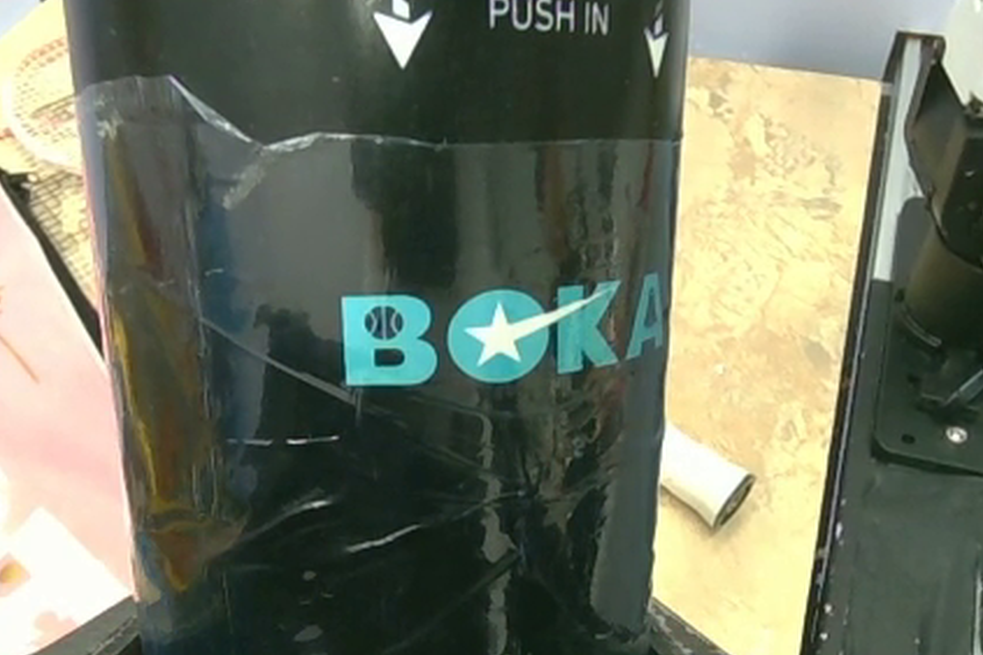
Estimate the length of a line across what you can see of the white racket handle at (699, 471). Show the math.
True size ≈ 2.7 cm
Endpoints: (680, 501), (712, 453)
Apparent size = √((712 - 680)² + (501 - 453)²) = 58 px
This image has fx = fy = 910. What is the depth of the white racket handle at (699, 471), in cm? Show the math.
Depth = focal length · true size / apparent size = 910 · 2.7 / 58 = 42.4 cm
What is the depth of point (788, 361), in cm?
48.9
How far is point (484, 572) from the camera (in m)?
0.087
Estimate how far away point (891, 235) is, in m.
0.538
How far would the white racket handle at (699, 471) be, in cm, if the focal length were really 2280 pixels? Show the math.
Depth = focal length · true size / apparent size = 2280 · 2.7 / 58 = 106.1 cm
